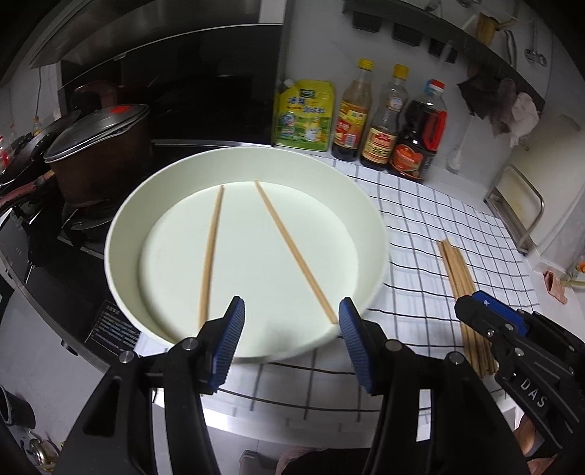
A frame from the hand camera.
### Which one is more in the foreground, pixel (223, 81) or pixel (434, 344)?
Options: pixel (434, 344) | pixel (223, 81)
pixel (434, 344)

### How much distance separates the camera from pixel (176, 217)?
Options: 27.2 centimetres | 16.0 centimetres
27.2 centimetres

### Which sits in front relative to the camera, pixel (391, 344) or pixel (181, 254)?
Options: pixel (391, 344) | pixel (181, 254)
pixel (391, 344)

